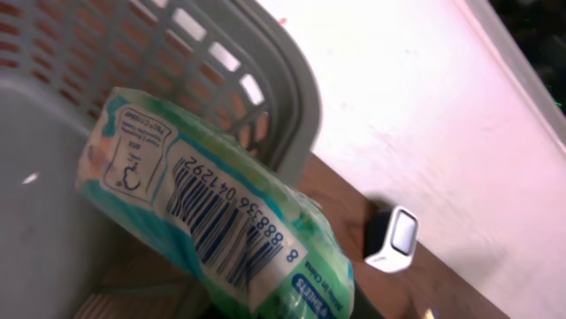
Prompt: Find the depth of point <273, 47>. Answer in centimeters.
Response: Around 21.9 centimeters.

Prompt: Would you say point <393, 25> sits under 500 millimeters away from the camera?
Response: Yes.

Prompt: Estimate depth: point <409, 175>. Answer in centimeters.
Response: Around 59.8 centimeters.

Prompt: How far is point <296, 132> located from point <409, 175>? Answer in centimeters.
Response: Around 46.5 centimeters.

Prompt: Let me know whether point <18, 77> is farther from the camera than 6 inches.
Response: Yes.

